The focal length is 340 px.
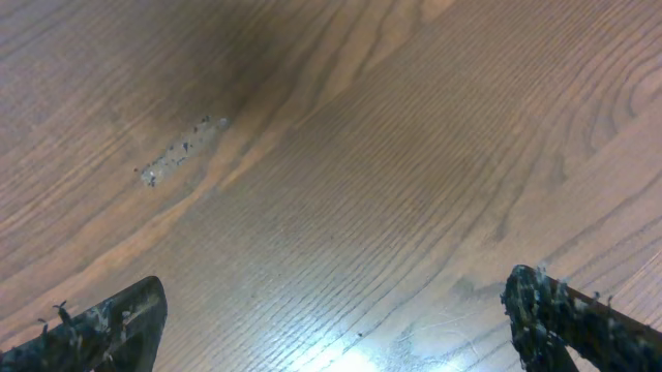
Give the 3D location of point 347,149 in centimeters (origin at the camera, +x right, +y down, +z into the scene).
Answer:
(1.6, -2.9, 27.8)

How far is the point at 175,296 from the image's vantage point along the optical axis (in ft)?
0.86

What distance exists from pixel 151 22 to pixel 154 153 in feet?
0.36

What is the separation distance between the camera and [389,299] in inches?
10.61

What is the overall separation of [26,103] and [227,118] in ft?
0.52

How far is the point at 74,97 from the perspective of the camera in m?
0.27

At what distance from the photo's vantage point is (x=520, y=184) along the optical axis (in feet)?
0.93

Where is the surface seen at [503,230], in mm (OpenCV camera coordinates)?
(146, 39, 279)

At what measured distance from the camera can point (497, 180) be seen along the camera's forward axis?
282mm

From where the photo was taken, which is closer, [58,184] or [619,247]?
[58,184]

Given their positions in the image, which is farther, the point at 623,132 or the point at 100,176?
the point at 623,132

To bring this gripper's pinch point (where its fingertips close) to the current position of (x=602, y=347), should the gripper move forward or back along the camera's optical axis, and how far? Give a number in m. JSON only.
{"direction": "back", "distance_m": 0.033}

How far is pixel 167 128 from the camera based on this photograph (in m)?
0.27

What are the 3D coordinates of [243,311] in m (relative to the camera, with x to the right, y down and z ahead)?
(-0.066, 0.100, 0.263)

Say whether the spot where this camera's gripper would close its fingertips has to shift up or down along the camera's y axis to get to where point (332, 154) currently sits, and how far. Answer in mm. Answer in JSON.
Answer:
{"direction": "up", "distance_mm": 60}

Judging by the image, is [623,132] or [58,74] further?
[623,132]

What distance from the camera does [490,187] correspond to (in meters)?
0.28

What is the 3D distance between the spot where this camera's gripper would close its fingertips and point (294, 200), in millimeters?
181

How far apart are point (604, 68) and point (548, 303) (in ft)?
1.06

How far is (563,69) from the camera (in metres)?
0.29

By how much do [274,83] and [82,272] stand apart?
21.3 centimetres

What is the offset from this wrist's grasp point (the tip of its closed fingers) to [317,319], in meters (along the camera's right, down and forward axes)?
(-0.008, 0.072, 0.170)

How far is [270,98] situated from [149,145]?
0.342 feet

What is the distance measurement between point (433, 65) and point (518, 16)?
9.2 cm

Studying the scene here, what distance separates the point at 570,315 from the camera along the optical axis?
0.07 meters
